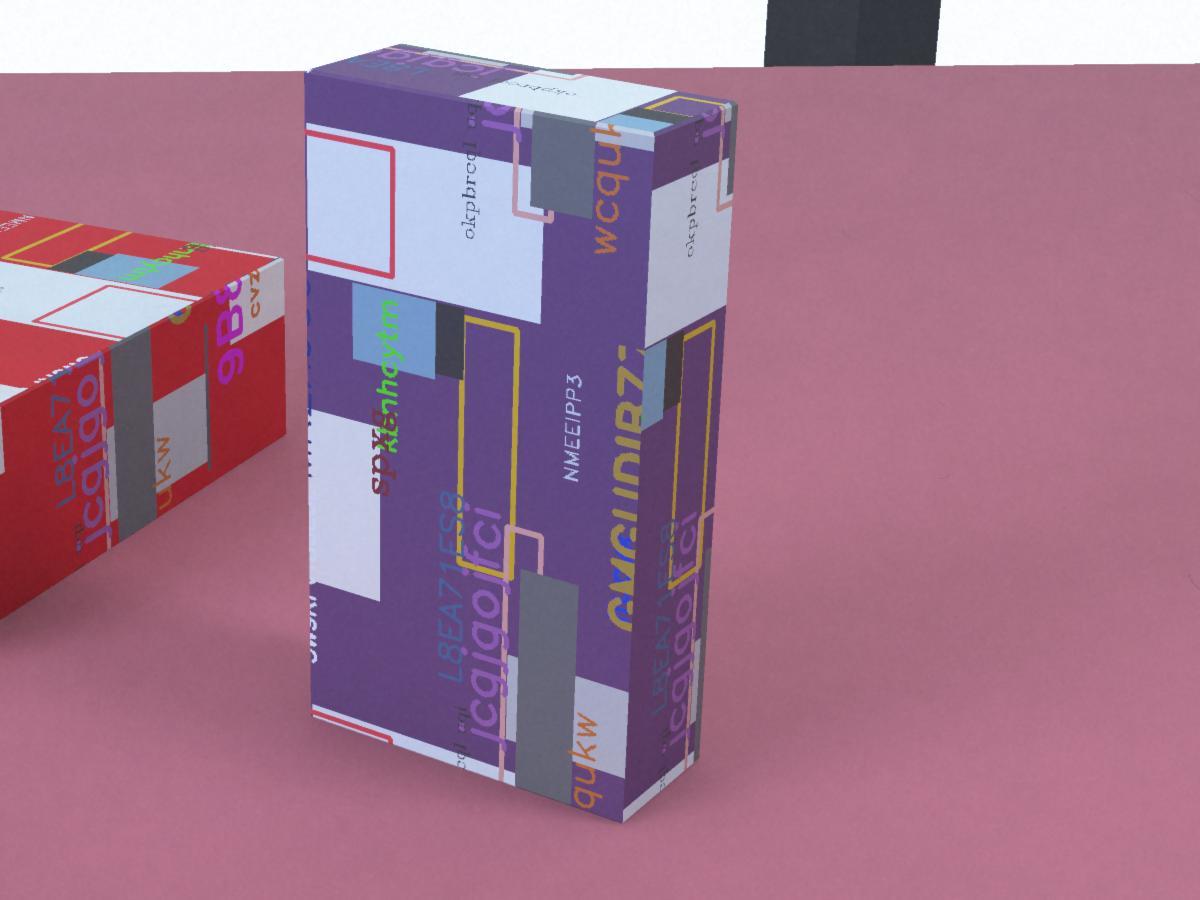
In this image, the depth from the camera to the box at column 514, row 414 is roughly 54 cm.
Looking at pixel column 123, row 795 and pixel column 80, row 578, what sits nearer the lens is pixel column 123, row 795.
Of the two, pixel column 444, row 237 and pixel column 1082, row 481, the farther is pixel column 1082, row 481.
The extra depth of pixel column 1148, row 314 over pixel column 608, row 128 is 43 cm.
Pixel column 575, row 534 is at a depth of 54 cm.
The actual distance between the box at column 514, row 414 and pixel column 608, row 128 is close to 7 cm.
